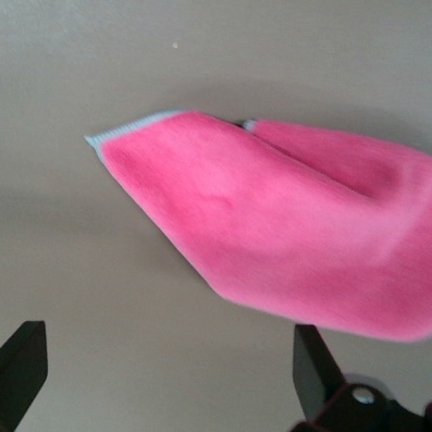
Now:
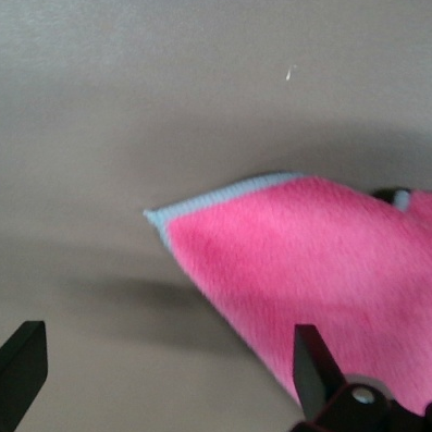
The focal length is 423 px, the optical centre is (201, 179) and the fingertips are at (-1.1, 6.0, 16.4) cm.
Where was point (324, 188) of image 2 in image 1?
[199, 118]
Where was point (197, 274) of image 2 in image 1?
[122, 178]
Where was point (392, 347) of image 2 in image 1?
[243, 220]
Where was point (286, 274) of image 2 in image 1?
[178, 177]
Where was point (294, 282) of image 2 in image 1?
[183, 181]
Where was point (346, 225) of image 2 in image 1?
[212, 142]
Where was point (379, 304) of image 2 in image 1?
[234, 192]
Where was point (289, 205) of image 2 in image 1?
[178, 130]
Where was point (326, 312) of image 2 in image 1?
[204, 201]
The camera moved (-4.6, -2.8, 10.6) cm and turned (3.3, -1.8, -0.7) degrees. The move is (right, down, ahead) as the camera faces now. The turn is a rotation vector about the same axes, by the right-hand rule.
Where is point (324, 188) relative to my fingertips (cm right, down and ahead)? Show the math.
Same point in image 1: (199, 118)
Lens distortion: small
Without the rotation = (199, 118) rotated by (-3.3, 1.8, 0.7) degrees = (213, 143)
Parallax in x = 213 − 324 = -111 px
Pixels from centre = 213 − 201 = 12 px
Depth = (focal length × move right − pixels from centre × move ahead) / parallax = (423 × (-4.6) − 12 × 10.6) / (-111) = (-1945.8 − 127.2) / (-111) = -2073 / (-111) = 18.7 cm
Right of the camera = (x − centre x) × depth / focal length = (324 − 201) × 18.7 / 423 = 5.4 cm
Down from the camera = (y − centre y) × depth / focal length = (188 − 179) × 18.7 / 423 = 0.4 cm
From the fingertips = (right, down, depth) − fingertips = (5.4, 0.4, 18.7) − (-1.1, 6.0, 16.4) = (6.5, -5.6, 2.3) cm
Is that point where the fingertips would close? no
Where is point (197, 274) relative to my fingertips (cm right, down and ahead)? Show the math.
Same point in image 1: (122, 178)
Lens distortion: small
Without the rotation = (122, 178) rotated by (-3.3, 1.8, 0.7) degrees = (135, 201)
Parallax in y = 201 − 274 = -73 px
Pixels from centre = 201 − 179 = 22 px
Depth = (focal length × move down − pixels from centre × move ahead) / parallax = (423 × (-2.8) − 22 × 10.6) / (-73) = (-1184.4 − 233.2) / (-73) = -1417.6 / (-73) = 19.4 cm
Right of the camera = (x − centre x) × depth / focal length = (197 − 201) × 19.4 / 423 = -0.2 cm
Down from the camera = (y − centre y) × depth / focal length = (274 − 179) × 19.4 / 423 = 4.4 cm
From the fingertips = (right, down, depth) − fingertips = (-0.2, 4.4, 19.4) − (-1.1, 6.0, 16.4) = (0.9, -1.6, 3.0) cm
Is that point where the fingertips would close? no
